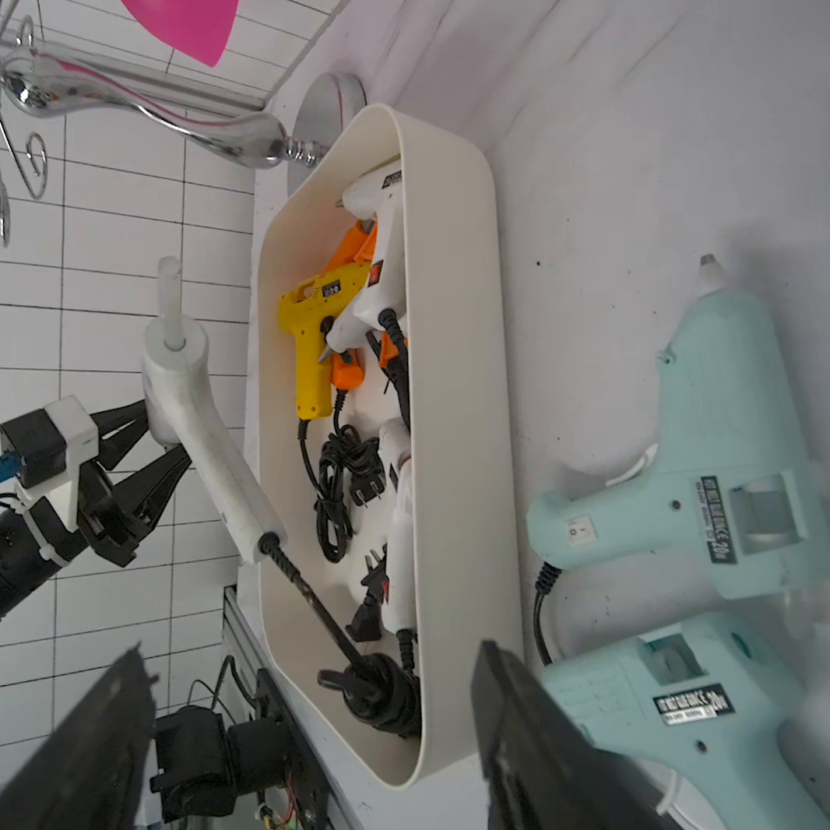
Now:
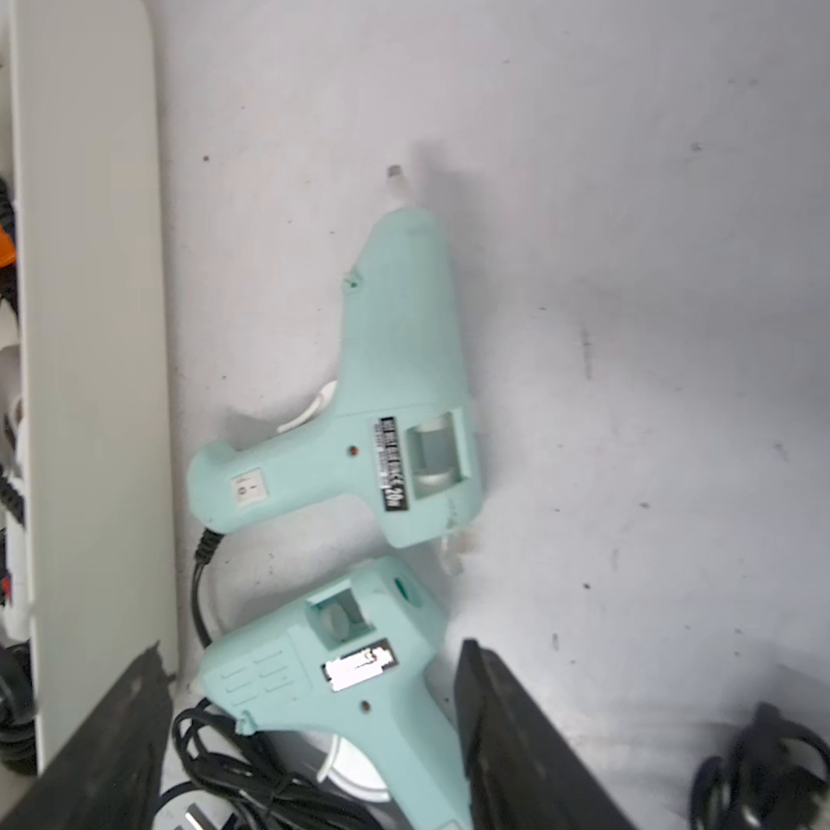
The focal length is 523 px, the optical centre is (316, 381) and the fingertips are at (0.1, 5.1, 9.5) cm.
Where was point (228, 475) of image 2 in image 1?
[561, 518]
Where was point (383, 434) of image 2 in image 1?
[705, 491]
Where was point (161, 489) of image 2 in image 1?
[508, 529]
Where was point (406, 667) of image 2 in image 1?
[745, 718]
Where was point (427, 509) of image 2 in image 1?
[757, 565]
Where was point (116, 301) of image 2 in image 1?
[470, 382]
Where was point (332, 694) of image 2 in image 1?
[666, 728]
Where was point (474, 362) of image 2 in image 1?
[815, 427]
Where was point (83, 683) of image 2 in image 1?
[451, 664]
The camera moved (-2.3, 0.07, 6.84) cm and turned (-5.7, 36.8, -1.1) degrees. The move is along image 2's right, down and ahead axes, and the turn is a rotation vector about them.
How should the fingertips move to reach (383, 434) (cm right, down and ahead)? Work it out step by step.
Match in image 1: (705, 491)
Lens distortion: small
Corrected for the turn = (705, 491) rotated by (5.7, -36.8, 1.1) degrees = (311, 423)
Parallax in x = 311 - 383 = -72 px
Pixels from centre = 311 - 316 = -5 px
Depth = (focal length * move right - pixels from centre * move ahead) / parallax = (523 * (-2.3) - (-5) * 6.84) / (-72) = (-1202.9 - (-34.2)) / (-72) = -1168.7 / (-72) = 16.2 cm
Right of the camera = (x - centre x) * depth / focal length = (383 - 316) * 16.2 / 523 = 2.1 cm
Down from the camera = (y - centre y) * depth / focal length = (434 - 381) * 16.2 / 523 = 1.6 cm
Offset = (right, down, depth) - fingertips = (2.1, 1.6, 16.2) - (0.1, 5.1, 9.5) = (2.0, -3.5, 6.7) cm
Between the fingers? no
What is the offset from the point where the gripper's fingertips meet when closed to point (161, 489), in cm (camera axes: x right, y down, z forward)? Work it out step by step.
Match in image 1: (508, 529)
Lens distortion: small, but non-square pixels can throw off triangulation
Depth by eye ~ 22.3 cm
Right of the camera ~ -6.6 cm
Down from the camera ~ 4.3 cm
Offset = (right, down, depth) - fingertips = (-6.6, 4.3, 22.3) - (0.1, 5.1, 9.5) = (-6.7, -0.8, 12.8) cm
Between the fingers? no
